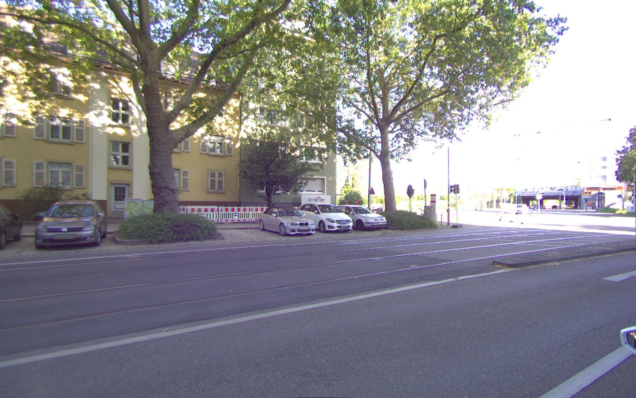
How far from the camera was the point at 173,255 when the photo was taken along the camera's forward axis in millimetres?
8510

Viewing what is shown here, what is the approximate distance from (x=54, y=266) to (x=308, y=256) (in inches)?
224

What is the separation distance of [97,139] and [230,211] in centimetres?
1068

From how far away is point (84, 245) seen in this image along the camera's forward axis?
1127 cm

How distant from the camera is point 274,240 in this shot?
12534mm

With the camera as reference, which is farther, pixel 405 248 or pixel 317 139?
pixel 317 139

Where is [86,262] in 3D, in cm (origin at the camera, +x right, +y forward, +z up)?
(-539, 753, -135)

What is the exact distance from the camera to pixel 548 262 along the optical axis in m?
7.97

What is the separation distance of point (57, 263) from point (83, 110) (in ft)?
63.4

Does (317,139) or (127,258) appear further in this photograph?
(317,139)

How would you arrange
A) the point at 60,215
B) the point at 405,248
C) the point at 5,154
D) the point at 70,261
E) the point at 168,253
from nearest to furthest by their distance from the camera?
the point at 70,261, the point at 168,253, the point at 405,248, the point at 60,215, the point at 5,154

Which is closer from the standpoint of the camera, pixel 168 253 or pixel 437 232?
pixel 168 253

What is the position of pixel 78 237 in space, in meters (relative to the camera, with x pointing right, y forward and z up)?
(-8.12, 10.96, -1.17)

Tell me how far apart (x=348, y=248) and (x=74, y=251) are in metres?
8.22

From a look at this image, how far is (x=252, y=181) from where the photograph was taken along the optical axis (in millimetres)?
24667

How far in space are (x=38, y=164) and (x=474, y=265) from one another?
25612 millimetres

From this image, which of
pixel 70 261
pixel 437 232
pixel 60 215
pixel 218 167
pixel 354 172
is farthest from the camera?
pixel 354 172

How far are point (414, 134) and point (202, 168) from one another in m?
17.2

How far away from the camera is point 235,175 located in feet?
91.4

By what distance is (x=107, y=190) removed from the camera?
22808 mm

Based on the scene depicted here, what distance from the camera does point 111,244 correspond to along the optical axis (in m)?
11.6

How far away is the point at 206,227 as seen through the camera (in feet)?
45.1

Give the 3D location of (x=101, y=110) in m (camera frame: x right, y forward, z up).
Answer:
(-15.17, 22.56, 6.01)
